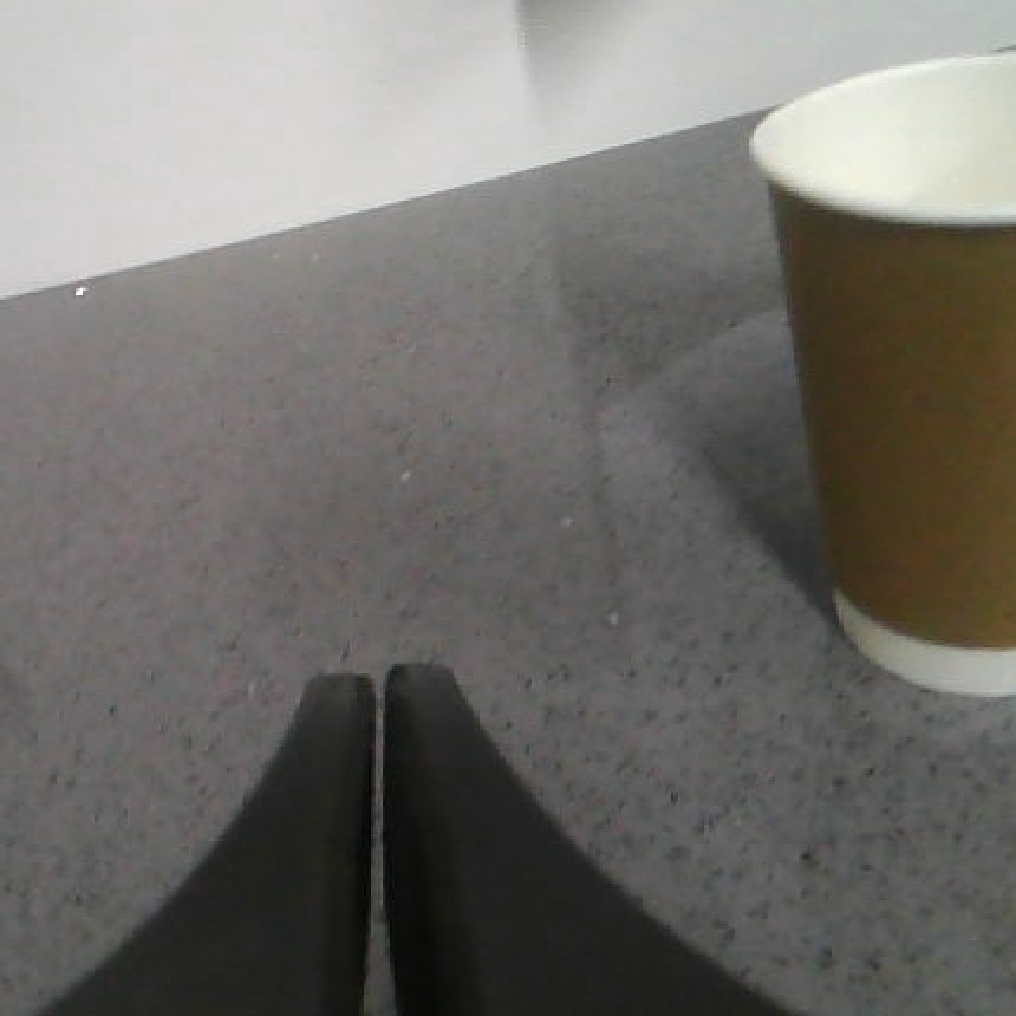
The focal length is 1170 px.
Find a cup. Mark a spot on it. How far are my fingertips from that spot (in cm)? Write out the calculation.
Where the fingertips would meet: at (373, 741), depth ~ 12.0 cm
Cup: at (1003, 138), depth ~ 26.9 cm
Ahead = object depth - fingertip depth = 26.9 - 12.0 = 14.9 cm
Right of the fingertips ~ 14.4 cm
Down from the fingertips ~ -10.1 cm
Total distance = sqrt(ahead**2 + right**2 + down**2) = sqrt(14.9**2 + 14.4**2 + (-10.1)**2) = 23.1 cm
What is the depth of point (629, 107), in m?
0.627
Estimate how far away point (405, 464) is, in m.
0.399
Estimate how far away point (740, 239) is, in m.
0.498
